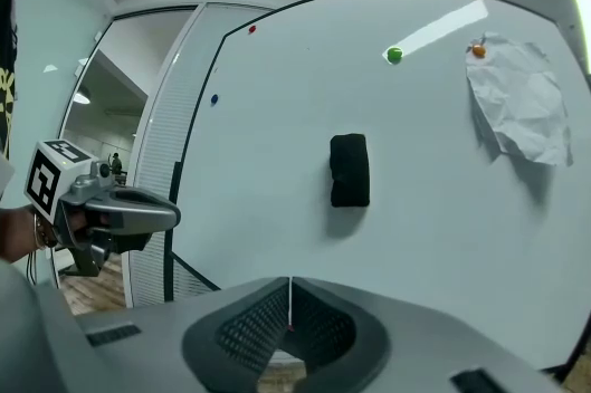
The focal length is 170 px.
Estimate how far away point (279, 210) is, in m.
0.31
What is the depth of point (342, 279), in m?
0.24
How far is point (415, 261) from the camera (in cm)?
19.9
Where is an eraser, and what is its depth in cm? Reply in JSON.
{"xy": [350, 170], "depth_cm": 22.5}
